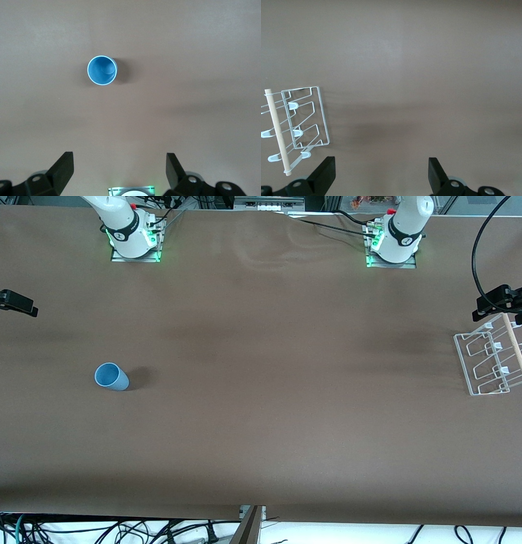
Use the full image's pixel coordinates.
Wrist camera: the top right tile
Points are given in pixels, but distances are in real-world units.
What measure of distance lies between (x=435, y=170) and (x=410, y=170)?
0.596 metres

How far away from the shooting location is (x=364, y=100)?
600mm

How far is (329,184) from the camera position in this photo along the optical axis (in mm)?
137

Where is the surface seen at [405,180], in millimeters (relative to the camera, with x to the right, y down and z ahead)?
(56, 344, 672)

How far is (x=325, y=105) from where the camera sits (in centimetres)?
59.5

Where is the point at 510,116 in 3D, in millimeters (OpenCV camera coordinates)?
(489, 72, 651)

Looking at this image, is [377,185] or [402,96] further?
[377,185]

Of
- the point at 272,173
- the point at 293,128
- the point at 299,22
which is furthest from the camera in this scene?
the point at 272,173

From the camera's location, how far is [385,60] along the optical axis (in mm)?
579

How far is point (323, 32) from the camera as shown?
0.549 meters

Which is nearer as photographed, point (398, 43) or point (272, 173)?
point (398, 43)

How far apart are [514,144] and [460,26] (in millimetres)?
546

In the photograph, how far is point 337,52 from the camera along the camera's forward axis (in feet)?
1.848

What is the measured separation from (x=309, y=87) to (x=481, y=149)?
0.737m

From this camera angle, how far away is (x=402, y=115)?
620 mm

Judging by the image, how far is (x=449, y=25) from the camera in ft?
1.876

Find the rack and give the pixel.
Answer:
[297,133]

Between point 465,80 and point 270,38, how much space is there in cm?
72.1
